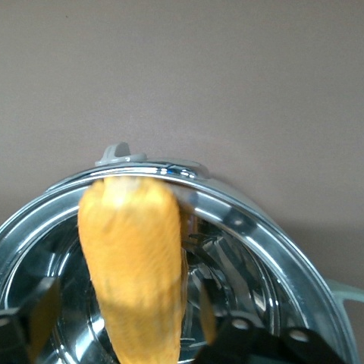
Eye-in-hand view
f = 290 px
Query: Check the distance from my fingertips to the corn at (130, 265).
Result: 25mm
